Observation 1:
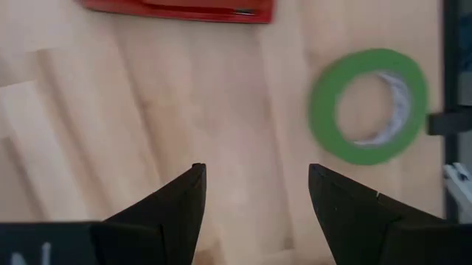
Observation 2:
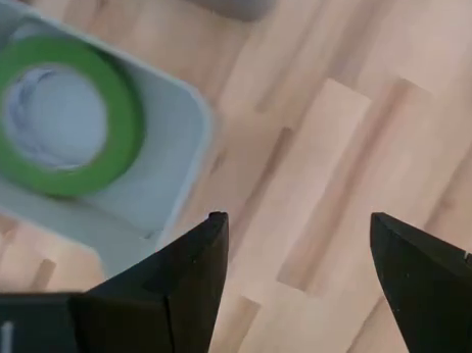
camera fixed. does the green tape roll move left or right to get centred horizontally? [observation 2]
right

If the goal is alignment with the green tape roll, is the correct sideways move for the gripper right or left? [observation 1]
right

